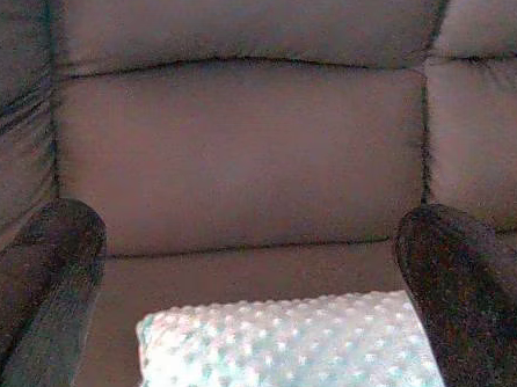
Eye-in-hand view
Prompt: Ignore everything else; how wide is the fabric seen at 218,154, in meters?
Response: About 0.244 meters, judging by the image.

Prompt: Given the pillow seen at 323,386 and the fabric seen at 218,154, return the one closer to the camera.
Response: The pillow is closer.

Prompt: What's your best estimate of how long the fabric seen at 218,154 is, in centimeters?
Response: close to 50.9 centimeters

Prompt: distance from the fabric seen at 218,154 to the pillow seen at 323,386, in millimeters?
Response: Straight line: 335 millimeters.

